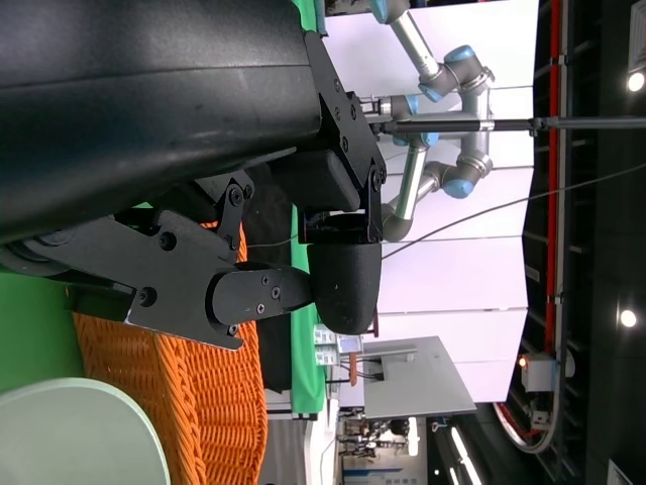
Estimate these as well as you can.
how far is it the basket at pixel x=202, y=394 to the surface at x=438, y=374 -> 1.191 meters
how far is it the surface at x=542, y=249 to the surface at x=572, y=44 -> 1.949 meters
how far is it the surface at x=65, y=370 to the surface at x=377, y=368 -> 1.387 meters
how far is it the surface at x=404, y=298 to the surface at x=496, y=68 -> 1.231 meters
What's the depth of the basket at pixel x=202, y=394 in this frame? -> 0.425 meters
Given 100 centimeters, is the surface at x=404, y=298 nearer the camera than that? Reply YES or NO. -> NO
